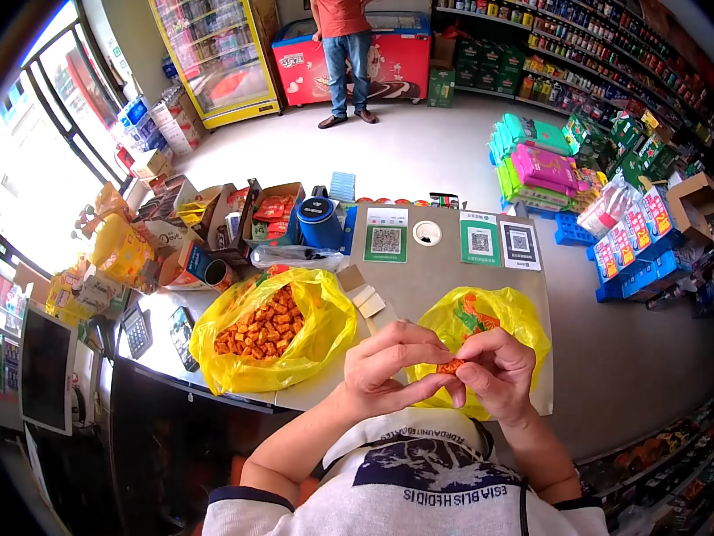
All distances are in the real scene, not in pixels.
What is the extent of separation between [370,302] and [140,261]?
583 millimetres

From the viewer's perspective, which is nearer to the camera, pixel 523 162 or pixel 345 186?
pixel 345 186

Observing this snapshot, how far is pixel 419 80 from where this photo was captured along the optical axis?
6.133 feet

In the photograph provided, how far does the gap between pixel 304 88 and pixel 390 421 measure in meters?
2.389

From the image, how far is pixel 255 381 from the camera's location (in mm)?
440

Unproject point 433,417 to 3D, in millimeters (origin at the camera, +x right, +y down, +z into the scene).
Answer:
(111, 225, 358)

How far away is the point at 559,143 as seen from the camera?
1.289 meters

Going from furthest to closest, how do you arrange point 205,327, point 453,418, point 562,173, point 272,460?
point 562,173
point 205,327
point 453,418
point 272,460

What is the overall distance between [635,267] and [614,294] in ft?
0.941

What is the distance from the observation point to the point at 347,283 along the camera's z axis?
594mm

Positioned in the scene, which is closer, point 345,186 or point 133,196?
point 345,186

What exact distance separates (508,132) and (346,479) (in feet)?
6.339

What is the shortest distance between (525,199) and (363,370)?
167.9 cm

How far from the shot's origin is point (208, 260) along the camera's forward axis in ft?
1.888

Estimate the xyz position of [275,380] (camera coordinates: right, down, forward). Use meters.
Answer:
(-0.145, 0.192, 0.436)

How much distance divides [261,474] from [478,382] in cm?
27.5

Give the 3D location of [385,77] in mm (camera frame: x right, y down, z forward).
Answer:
(193, -1537, 1822)

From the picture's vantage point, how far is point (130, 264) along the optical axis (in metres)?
0.500

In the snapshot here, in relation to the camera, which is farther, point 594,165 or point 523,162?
point 594,165

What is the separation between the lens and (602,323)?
4.670ft

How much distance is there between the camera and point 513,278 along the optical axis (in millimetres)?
551

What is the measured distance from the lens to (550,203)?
4.650 ft

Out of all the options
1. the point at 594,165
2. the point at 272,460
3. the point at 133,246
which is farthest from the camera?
the point at 594,165
